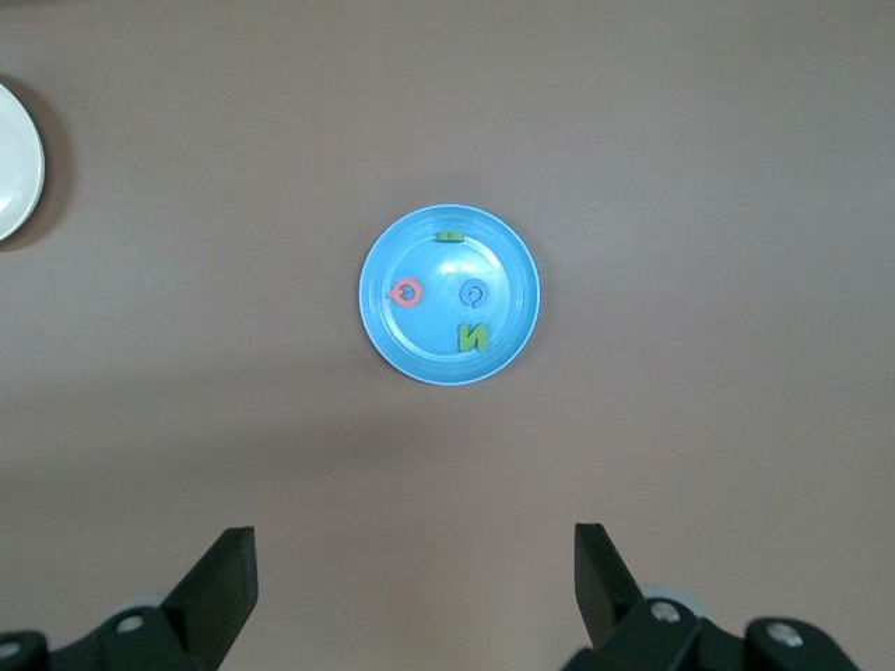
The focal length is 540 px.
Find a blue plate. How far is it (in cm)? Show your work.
Position in the image: (449, 276)
Opposite edges: (449, 204), (449, 385)
Size in the image = 385 − 204 = 181 px
Real size ≈ 19.8 cm
Distance = focal length × real size / size in the image = 540 × 19.8 / 181 = 59.1 cm
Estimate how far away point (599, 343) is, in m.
0.618
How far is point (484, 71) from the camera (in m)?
0.592
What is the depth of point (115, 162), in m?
0.607
